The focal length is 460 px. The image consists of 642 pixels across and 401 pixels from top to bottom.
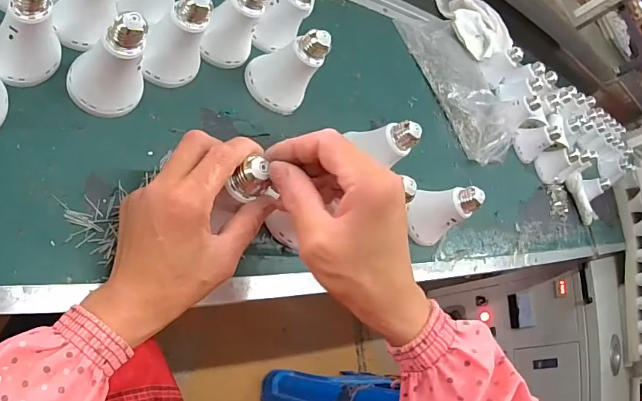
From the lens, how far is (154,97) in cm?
37.1

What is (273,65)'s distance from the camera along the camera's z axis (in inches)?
17.52

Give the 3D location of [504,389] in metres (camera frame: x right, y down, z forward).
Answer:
(0.134, 0.125, 0.281)

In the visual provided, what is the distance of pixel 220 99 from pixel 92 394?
0.931 ft

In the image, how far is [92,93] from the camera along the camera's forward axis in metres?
0.319

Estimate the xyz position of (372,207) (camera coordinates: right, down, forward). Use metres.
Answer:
(0.029, 0.004, 0.263)

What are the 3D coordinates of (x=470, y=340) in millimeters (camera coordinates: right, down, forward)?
(110, 95, 304)

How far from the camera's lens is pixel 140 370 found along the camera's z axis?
1.376 ft

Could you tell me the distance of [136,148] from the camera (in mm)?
350

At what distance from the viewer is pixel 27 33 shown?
0.882 ft

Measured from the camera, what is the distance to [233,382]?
48.28 inches

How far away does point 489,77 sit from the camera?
2.536ft

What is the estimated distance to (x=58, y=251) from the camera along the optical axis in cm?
28.4
